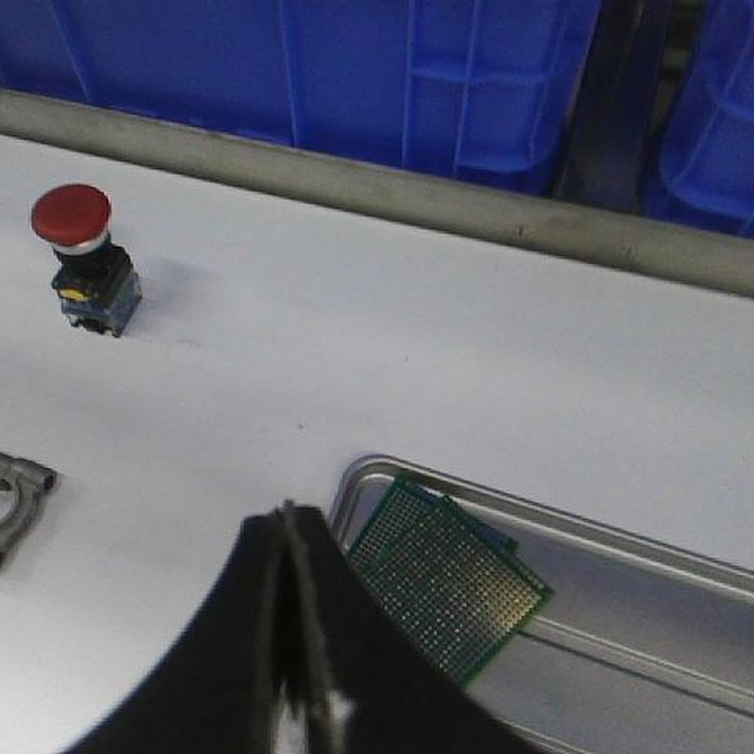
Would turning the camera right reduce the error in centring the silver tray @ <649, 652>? Yes
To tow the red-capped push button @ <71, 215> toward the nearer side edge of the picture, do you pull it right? No
